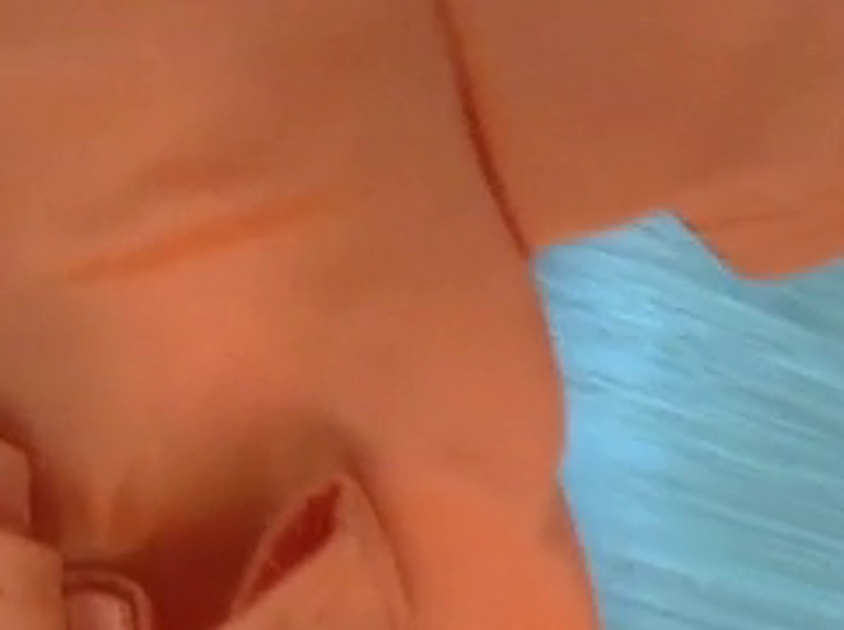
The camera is 21 cm above the table.
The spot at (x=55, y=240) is 0 cm above the table.
